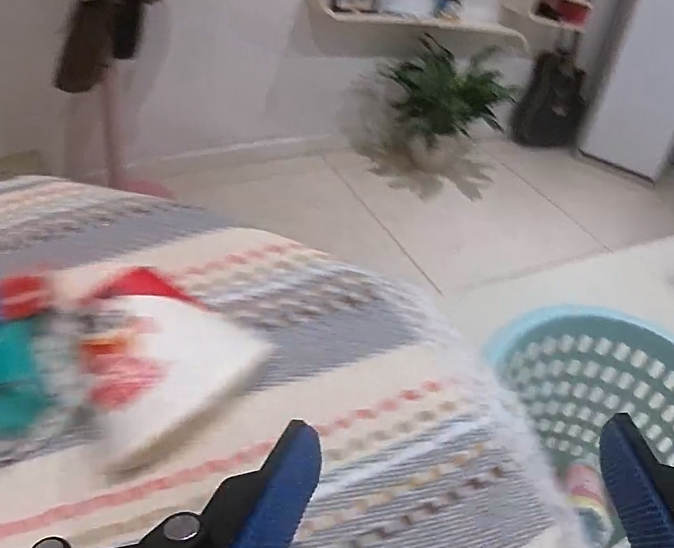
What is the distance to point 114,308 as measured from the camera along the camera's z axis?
20.8cm

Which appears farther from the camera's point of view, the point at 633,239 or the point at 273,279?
the point at 633,239

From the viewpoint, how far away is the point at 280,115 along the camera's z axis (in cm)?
186.3

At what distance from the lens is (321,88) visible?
72.95 inches

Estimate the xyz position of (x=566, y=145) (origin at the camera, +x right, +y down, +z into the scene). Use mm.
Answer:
(1192, -707, 2406)

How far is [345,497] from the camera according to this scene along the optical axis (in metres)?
0.200

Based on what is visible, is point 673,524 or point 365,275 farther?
point 365,275

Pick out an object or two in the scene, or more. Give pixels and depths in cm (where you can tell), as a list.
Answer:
- teal packet [4,384]
- white paper cup [187,380]: 20.7 cm

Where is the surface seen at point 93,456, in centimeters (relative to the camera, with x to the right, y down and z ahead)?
(-11.6, 7.8, 19.9)

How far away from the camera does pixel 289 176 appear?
1.845 meters

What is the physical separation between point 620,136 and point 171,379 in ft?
8.449

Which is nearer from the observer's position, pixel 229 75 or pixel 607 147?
pixel 229 75

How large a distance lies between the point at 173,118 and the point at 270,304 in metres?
1.620

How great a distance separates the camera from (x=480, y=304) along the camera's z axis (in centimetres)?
79.5

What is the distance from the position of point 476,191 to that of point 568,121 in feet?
2.932

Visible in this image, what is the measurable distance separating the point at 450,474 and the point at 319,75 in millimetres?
1816

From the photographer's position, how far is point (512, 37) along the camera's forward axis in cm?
194.6

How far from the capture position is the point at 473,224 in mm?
1720
